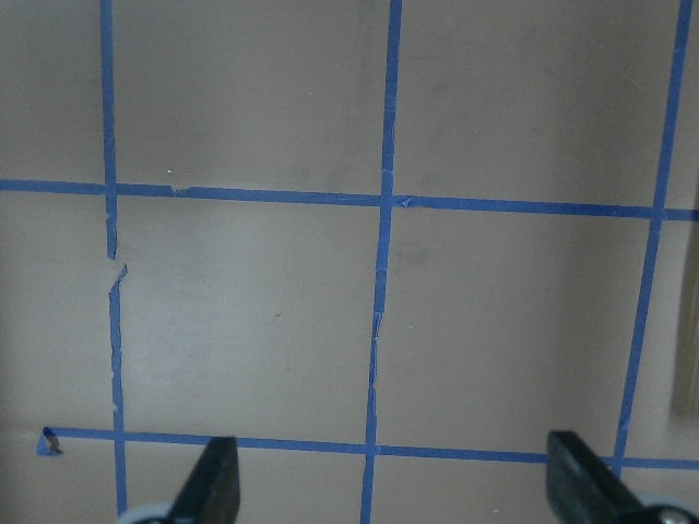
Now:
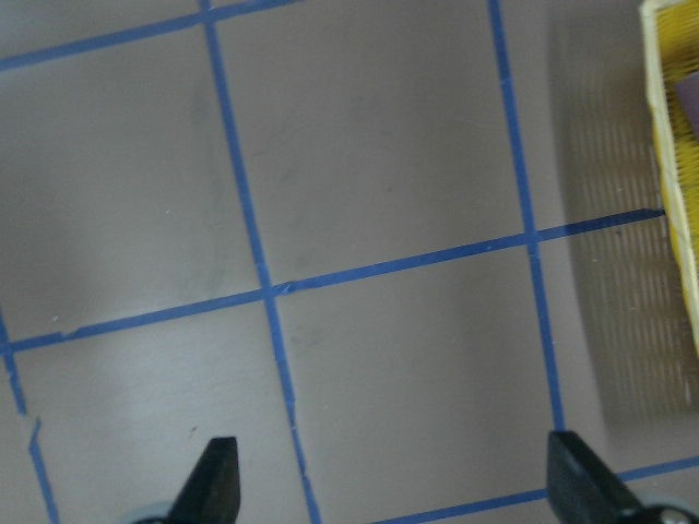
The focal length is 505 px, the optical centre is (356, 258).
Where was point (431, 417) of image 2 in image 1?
[508, 362]
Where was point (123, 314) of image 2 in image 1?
[239, 185]
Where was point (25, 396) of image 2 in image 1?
[119, 242]
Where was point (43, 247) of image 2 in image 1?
[177, 96]
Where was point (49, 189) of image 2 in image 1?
[199, 39]
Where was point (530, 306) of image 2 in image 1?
[635, 279]
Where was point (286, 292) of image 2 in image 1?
[405, 204]
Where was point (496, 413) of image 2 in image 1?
[570, 374]
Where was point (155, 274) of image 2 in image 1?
[281, 153]
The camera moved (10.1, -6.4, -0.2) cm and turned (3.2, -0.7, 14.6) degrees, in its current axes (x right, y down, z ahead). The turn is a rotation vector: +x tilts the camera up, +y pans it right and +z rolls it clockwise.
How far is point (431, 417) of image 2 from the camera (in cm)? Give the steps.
In image 1: (508, 362)
Lens distortion: small
Corrected for the turn = (508, 362) rotated by (-3.2, 0.7, -14.6) degrees = (542, 349)
Parallax in x = 542 - 431 = 111 px
Pixels from centre = 542 - 356 = 186 px
Depth = (focal length * move right - pixels from centre * move ahead) / parallax = (505 * 10.1 - 186 * (-0.2)) / 111 = (5100.5 - (-37.2)) / 111 = 5137.7 / 111 = 46.3 cm
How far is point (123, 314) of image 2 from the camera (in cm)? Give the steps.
In image 1: (239, 185)
Lens distortion: small
Corrected for the turn = (239, 185) rotated by (-3.2, 0.7, -14.6) degrees = (235, 244)
Parallax in x = 235 - 123 = 112 px
Pixels from centre = 235 - 356 = -121 px
Depth = (focal length * move right - pixels from centre * move ahead) / parallax = (505 * 10.1 - (-121) * (-0.2)) / 112 = (5100.5 - 24.2) / 112 = 5076.3 / 112 = 45.3 cm
